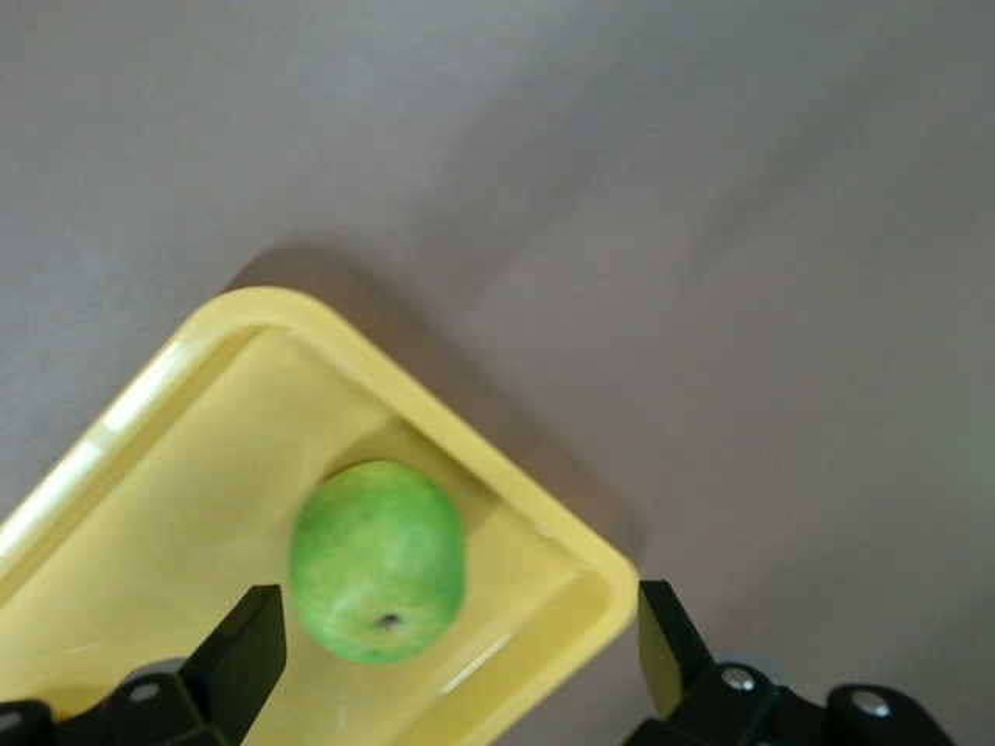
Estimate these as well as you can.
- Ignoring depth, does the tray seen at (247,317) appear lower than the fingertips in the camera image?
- No.
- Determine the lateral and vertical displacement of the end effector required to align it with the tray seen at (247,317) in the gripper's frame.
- Shift 8.3 centimetres left and 7.4 centimetres up.
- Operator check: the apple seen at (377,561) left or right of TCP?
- Confirmed: left.
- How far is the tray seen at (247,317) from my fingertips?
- 13.1 centimetres in a straight line.
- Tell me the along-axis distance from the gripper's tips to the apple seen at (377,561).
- 6.8 centimetres or so.
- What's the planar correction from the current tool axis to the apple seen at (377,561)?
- Shift 3.7 centimetres left and 2.1 centimetres down.
